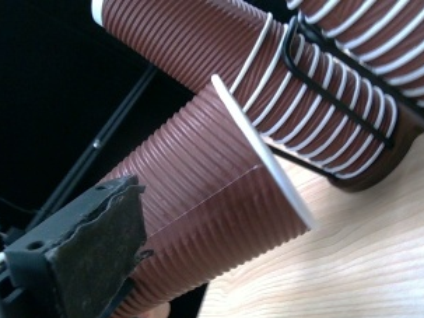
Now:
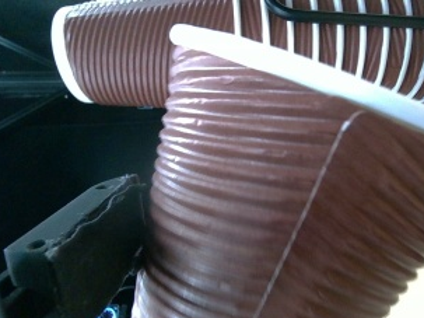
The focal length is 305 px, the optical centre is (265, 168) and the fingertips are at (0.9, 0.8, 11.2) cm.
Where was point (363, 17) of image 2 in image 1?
[336, 102]
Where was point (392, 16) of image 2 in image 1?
[354, 112]
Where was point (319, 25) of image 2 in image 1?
[307, 88]
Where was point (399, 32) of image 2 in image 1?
[352, 124]
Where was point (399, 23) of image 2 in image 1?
[355, 119]
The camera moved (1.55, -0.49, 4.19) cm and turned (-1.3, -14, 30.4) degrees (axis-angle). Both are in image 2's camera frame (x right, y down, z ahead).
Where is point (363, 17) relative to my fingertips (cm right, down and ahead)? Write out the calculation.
Match in image 1: (336, 102)
Lens distortion: small
With the camera's turn undone = (336, 102) rotated by (1.3, 14, -30.4) degrees = (367, 40)
Shift in y = 40 - 17 = 23 px
Pixels from centre = 40 - 168 = -128 px
Depth = (focal length * move down - pixels from centre * move ahead) / shift = (305 * (-0.49) - (-128) * 4.19) / 23 = (-149.45 - (-536.32)) / 23 = 386.87 / 23 = 16.8 cm
Right of the camera = (x - centre x) * depth / focal length = (363 - 265) * 16.8 / 305 = 5.4 cm
Down from the camera = (y - centre y) * depth / focal length = (17 - 168) * 16.8 / 305 = -8.3 cm
From the fingertips = (right, down, depth) - fingertips = (5.4, -8.3, 16.8) - (0.9, 0.8, 11.2) = (4.5, -9.1, 5.6) cm
Is that point where the fingertips would close? no
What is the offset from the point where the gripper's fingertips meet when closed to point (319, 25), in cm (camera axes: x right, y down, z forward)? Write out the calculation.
Match in image 1: (307, 88)
Lens distortion: small
With the camera's turn undone = (307, 88) rotated by (1.3, 14, -30.4) degrees = (332, 46)
Shift in y = 46 - 25 = 21 px
Pixels from centre = 46 - 168 = -122 px
Depth = (focal length * move down - pixels from centre * move ahead) / shift = (305 * (-0.49) - (-122) * 4.19) / 21 = (-149.45 - (-511.18)) / 21 = 361.73 / 21 = 17.2 cm
Right of the camera = (x - centre x) * depth / focal length = (319 - 265) * 17.2 / 305 = 3.0 cm
Down from the camera = (y - centre y) * depth / focal length = (25 - 168) * 17.2 / 305 = -8.1 cm
From the fingertips = (right, down, depth) - fingertips = (3.0, -8.1, 17.2) - (0.9, 0.8, 11.2) = (2.1, -8.9, 6.0) cm
Is that point where the fingertips would close? no
